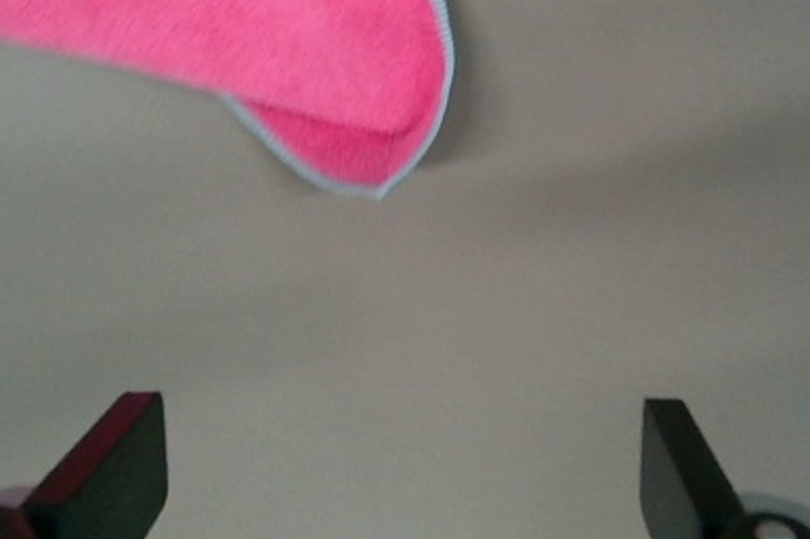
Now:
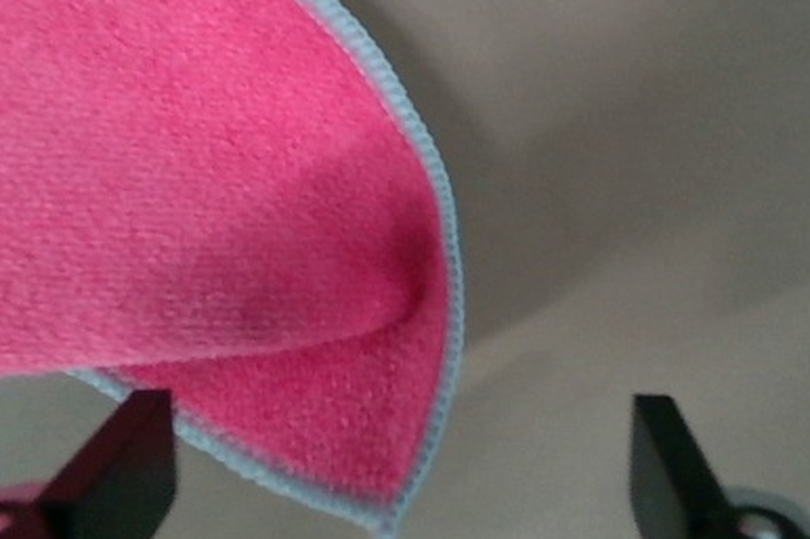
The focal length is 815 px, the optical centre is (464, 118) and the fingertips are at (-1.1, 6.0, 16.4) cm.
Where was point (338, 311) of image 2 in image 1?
[375, 114]
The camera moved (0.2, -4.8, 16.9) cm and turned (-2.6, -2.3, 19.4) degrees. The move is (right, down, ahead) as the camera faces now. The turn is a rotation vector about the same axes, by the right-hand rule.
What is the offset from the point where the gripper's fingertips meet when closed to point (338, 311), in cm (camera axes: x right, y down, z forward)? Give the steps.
Match in image 1: (375, 114)
Lens distortion: small
Corrected for the turn = (375, 114) rotated by (2.6, 2.3, -19.4) degrees = (405, 102)
Disparity in y = 102 - 311 = -209 px
Pixels from centre = 102 - 118 = -16 px
Depth = (focal length * move down - pixels from centre * move ahead) / disparity = (815 * (-4.8) - (-16) * 16.9) / (-209) = (-3912 - (-270.4)) / (-209) = -3641.6 / (-209) = 17.4 cm
Right of the camera = (x - centre x) * depth / focal length = (338 - 464) * 17.4 / 815 = -2.7 cm
Down from the camera = (y - centre y) * depth / focal length = (311 - 118) * 17.4 / 815 = 4.1 cm
From the fingertips = (right, down, depth) - fingertips = (-2.7, 4.1, 17.4) - (-1.1, 6.0, 16.4) = (-1.6, -1.9, 1.0) cm
Between the fingers? maybe
